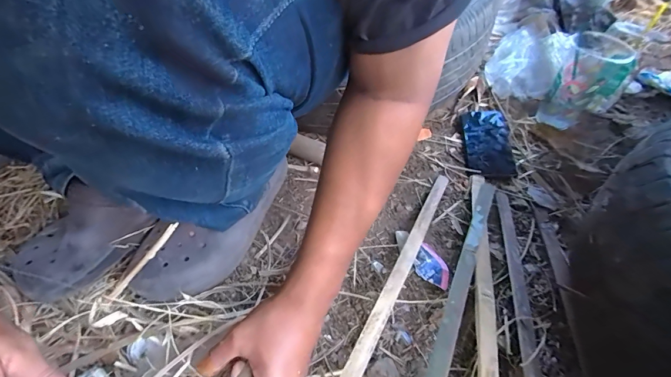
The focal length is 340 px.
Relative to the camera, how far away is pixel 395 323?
39.5 centimetres

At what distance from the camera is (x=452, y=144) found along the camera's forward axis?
62.0cm

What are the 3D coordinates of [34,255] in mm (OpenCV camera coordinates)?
(-356, 79, 399)

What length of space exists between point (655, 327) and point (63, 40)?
368 millimetres

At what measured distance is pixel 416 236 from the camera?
1.490 feet

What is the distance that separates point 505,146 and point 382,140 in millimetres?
429

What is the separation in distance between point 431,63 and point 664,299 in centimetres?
23.5

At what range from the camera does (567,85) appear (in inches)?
24.26

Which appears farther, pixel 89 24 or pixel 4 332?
pixel 4 332

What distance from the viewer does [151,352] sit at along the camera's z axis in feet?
1.27

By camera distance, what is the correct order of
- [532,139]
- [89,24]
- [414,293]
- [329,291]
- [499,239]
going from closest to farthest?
[89,24]
[329,291]
[414,293]
[499,239]
[532,139]

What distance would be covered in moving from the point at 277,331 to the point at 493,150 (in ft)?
1.58

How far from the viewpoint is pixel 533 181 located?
22.05 inches

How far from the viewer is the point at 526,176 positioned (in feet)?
1.86

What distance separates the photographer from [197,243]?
430mm

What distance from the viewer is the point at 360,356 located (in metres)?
0.33

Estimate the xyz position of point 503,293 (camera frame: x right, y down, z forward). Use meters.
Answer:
(0.207, 0.130, 0.415)

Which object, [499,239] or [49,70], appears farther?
[499,239]

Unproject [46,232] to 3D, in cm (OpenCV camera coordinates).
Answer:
(-36.8, 5.6, 43.0)

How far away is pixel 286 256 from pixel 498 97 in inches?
21.51

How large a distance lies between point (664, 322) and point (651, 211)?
0.305 feet

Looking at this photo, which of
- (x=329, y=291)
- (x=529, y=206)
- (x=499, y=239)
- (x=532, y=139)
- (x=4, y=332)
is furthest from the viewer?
(x=532, y=139)

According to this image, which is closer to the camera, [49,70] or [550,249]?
[49,70]
